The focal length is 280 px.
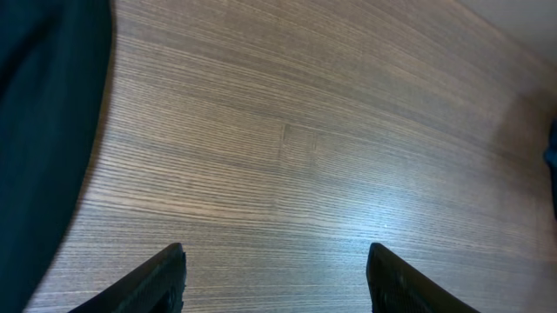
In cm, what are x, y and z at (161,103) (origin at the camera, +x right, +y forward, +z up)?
(-9.5, 22.6, 4.3)

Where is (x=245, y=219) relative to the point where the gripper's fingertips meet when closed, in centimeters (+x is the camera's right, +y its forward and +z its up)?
(-2.8, 14.9, -2.0)

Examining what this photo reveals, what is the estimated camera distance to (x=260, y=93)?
268 millimetres

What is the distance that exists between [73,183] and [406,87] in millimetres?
365

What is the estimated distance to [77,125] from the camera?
0.187 metres

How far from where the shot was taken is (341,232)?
286 mm

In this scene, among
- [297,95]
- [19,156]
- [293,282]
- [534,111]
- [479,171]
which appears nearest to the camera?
[19,156]

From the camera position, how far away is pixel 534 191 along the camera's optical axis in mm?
470

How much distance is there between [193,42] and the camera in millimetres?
246

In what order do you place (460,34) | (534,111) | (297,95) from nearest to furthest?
(297,95) < (460,34) < (534,111)

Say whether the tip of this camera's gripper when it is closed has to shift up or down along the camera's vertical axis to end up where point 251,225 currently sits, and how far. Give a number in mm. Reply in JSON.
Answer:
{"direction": "down", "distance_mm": 26}

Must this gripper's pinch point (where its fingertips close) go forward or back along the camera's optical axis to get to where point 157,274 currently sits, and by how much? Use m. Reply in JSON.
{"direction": "back", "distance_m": 0.022}

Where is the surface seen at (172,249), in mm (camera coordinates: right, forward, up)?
(-32, 86, -28)

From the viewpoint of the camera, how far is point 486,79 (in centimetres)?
45.3

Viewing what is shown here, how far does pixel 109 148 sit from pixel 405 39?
1.213 ft

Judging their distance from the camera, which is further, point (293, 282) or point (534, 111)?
point (534, 111)

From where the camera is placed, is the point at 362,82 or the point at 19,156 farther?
the point at 362,82

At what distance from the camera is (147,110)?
8.70 inches

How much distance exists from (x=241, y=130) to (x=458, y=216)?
313 mm

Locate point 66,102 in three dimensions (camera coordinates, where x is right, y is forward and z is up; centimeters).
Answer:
(-13.9, 18.3, 3.6)

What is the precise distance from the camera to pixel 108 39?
20.8cm

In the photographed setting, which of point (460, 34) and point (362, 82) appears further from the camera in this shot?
point (460, 34)

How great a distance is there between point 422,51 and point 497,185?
23.3cm

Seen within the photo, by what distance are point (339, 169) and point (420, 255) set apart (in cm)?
15.0

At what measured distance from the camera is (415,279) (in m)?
0.068

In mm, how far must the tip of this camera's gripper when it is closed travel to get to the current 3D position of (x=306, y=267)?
183

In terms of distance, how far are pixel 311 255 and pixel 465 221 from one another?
246 mm
